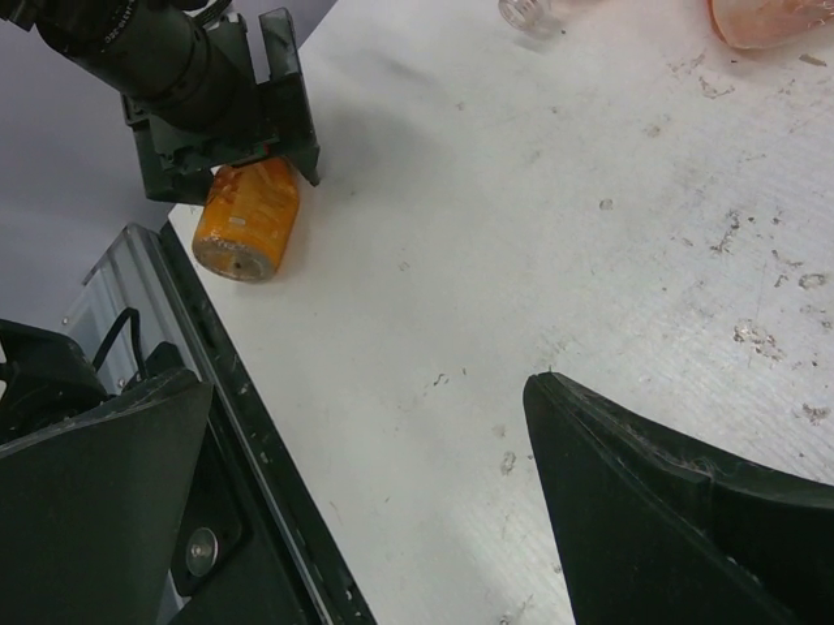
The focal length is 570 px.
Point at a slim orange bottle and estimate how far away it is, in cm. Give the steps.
Pixel: (240, 241)
Opposite edges: (206, 202), (289, 230)
Span in the image = √((289 − 206)² + (230 − 202)²) = 88 px
Real span ≈ 6.3 cm
Distance = focal length × real span / span in the image = 570 × 6.3 / 88 = 40.8 cm
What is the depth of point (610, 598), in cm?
9.8
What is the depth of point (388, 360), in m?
0.347
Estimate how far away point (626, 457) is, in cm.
9.2
